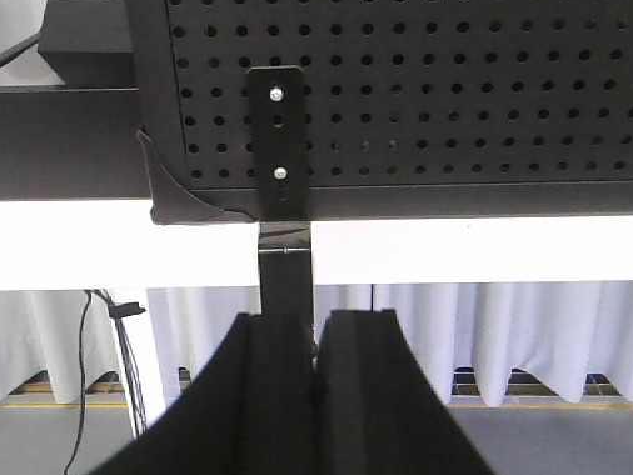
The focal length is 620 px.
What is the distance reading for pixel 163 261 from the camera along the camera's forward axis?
0.36m

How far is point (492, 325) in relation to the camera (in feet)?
4.18

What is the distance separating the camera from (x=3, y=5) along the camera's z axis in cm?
102.8

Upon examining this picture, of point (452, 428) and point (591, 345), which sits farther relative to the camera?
point (591, 345)

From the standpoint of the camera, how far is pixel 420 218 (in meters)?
0.37

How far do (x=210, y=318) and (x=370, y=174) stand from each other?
39.83 inches

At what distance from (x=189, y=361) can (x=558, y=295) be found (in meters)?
0.79

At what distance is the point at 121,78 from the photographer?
1.234ft

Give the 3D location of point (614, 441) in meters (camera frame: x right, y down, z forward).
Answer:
(0.611, 0.417, 1.307)

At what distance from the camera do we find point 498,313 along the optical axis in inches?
49.35

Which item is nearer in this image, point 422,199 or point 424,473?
point 424,473

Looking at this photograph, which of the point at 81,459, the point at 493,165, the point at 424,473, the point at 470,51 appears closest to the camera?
the point at 424,473

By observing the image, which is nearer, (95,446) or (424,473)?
(424,473)

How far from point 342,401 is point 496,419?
4.527 feet

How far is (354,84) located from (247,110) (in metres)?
0.06

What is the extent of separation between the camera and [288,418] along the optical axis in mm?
86

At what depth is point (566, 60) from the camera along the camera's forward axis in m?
0.32

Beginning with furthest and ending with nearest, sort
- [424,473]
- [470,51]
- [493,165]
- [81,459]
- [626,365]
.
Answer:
[626,365] > [81,459] > [493,165] > [470,51] > [424,473]

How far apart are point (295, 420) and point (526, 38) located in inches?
11.07

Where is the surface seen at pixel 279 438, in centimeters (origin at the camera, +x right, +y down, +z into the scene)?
(-0.5, 2.6, 8.2)

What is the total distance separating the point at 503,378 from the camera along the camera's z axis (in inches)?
52.74

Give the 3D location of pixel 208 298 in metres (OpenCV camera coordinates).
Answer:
(-0.220, 0.123, 1.267)

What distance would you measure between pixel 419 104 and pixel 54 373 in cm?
124.8
